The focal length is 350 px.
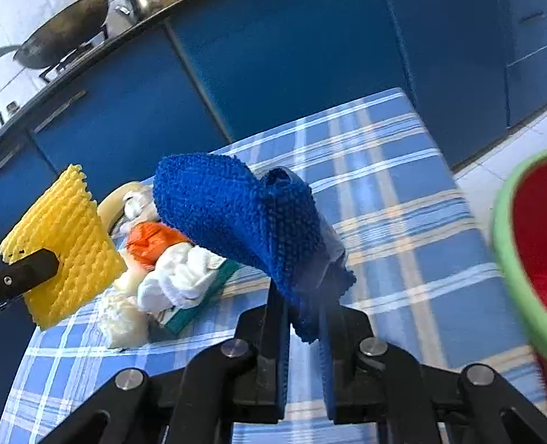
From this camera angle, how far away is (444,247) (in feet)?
0.76

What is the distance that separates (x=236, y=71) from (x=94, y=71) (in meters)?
0.30

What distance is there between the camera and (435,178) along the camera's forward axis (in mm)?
284

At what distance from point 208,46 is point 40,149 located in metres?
0.44

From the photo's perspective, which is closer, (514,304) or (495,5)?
(514,304)

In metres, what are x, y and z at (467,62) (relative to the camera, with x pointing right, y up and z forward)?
(0.538, 0.438, 0.772)

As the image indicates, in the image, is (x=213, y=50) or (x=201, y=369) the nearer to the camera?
(x=201, y=369)

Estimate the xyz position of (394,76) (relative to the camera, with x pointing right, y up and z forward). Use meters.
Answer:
(0.294, 0.355, 0.749)

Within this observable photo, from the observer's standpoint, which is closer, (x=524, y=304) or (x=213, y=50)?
(x=524, y=304)

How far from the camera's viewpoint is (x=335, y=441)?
0.560 feet

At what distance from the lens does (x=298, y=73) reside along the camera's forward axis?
68.9cm

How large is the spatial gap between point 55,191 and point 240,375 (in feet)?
0.63

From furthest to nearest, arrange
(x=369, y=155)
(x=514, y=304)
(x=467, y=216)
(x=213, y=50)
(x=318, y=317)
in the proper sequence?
(x=213, y=50) → (x=369, y=155) → (x=467, y=216) → (x=514, y=304) → (x=318, y=317)

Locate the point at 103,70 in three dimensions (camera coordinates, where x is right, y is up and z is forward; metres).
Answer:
(-0.347, 0.293, 0.579)

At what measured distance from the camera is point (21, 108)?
56.7cm

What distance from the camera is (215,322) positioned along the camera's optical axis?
10.99 inches

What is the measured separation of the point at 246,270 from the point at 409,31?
718 millimetres

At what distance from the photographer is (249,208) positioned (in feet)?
0.29

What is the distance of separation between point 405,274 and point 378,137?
0.19 metres

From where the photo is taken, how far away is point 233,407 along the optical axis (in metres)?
0.07

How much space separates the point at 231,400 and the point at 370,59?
798 mm

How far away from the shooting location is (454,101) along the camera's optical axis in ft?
2.74

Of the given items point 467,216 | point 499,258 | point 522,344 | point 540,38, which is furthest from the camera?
point 540,38
